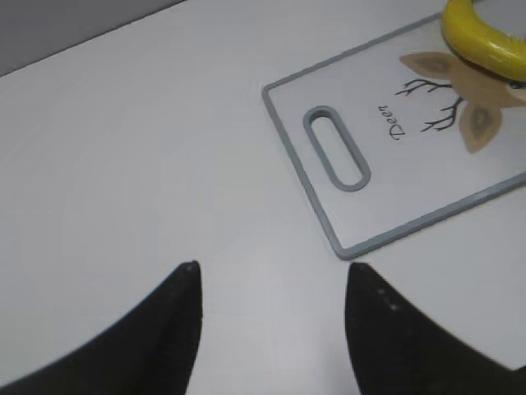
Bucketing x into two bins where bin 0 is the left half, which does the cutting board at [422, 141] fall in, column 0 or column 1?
Column 1.
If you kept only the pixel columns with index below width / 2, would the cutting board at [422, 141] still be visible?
No.
